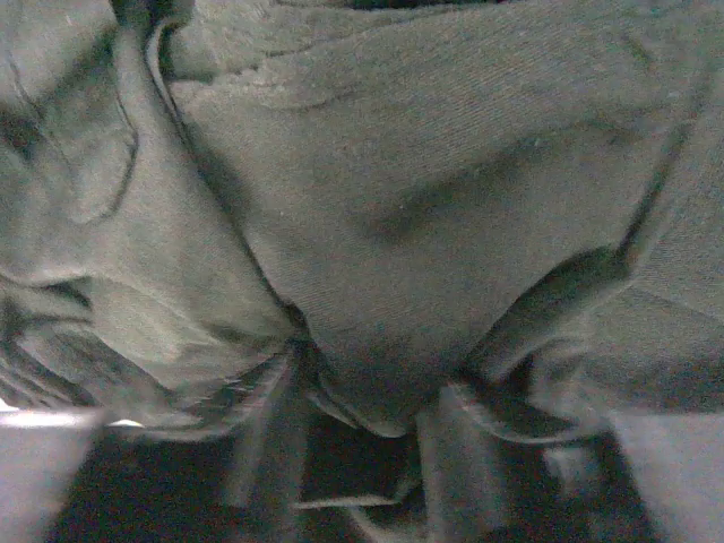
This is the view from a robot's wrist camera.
So how far away from us is the spot at (x=441, y=303) in this picture? Answer in m.
Answer: Depth: 0.102 m.
Taking depth into account, what's the distance between the spot at (x=450, y=513) and the spot at (x=359, y=59)? Answer in m.
Answer: ~0.086 m
depth of the spot at (x=199, y=274)
Answer in m.
Answer: I'd say 0.109 m.
The spot at (x=199, y=274) is how far from the spot at (x=180, y=206)? Answer in m.
Answer: About 0.017 m.
Tell me how far into the scene the spot at (x=661, y=217) sits, measured from the camera. Answer in m.
Answer: I'd say 0.100 m.
Along the viewing direction, how far away is the spot at (x=359, y=59)? Answer in m.
Answer: I'd estimate 0.083 m.
Camera distance of the spot at (x=180, y=206)? Answer in m.
Answer: About 0.103 m from the camera.
